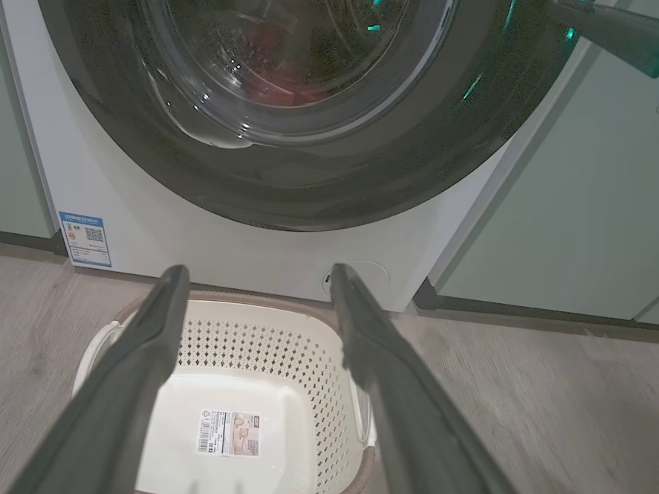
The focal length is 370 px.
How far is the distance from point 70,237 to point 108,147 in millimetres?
215

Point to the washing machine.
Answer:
(154, 227)

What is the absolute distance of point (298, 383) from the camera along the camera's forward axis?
1.821 ft

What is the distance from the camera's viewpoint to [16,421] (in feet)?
1.403

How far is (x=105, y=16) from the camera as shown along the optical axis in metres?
0.329

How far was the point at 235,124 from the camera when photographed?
0.436m

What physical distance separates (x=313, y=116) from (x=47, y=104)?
1.097 ft

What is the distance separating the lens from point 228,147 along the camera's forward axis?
425mm

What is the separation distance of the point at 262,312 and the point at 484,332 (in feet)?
1.621

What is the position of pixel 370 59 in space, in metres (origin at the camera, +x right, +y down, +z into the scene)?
(0.045, -0.209, 0.409)

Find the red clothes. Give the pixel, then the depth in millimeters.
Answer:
(280, 88), 431 millimeters

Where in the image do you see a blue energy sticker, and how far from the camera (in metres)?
[86,238], 0.557 metres

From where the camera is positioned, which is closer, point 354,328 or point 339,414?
point 354,328

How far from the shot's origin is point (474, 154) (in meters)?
0.432

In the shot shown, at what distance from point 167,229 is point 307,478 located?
1.320 feet

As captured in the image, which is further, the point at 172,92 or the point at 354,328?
the point at 172,92

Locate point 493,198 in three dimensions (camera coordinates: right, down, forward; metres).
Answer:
(0.233, -0.070, 0.562)

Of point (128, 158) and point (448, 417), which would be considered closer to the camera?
point (448, 417)

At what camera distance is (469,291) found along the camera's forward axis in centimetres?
69.1

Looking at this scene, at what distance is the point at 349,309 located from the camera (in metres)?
0.090
